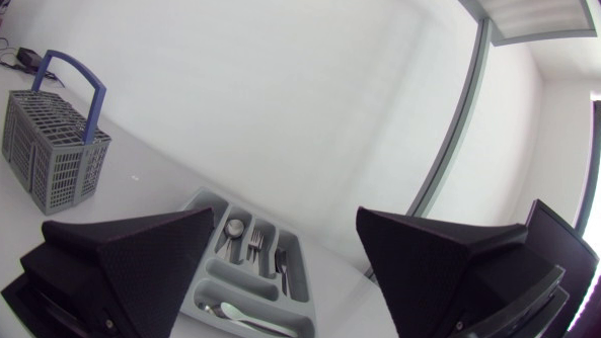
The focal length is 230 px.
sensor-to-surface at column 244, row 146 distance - 77.7 cm.
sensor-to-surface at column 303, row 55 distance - 74.9 cm.
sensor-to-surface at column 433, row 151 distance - 92.7 cm.
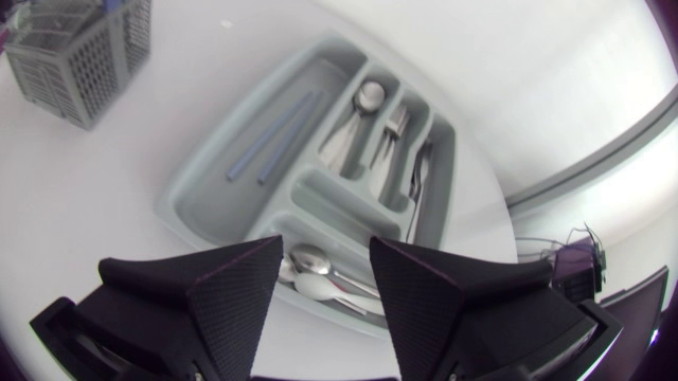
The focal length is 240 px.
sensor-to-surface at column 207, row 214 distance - 20.4 cm.
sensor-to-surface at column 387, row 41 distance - 53.5 cm.
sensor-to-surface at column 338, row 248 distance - 21.8 cm.
